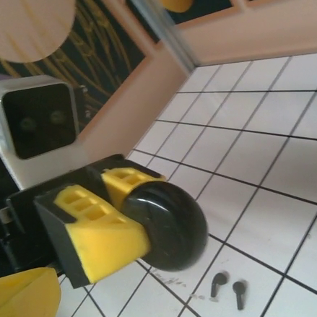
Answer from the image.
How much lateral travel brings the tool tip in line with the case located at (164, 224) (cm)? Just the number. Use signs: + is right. -1.2
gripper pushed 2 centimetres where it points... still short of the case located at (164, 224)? yes
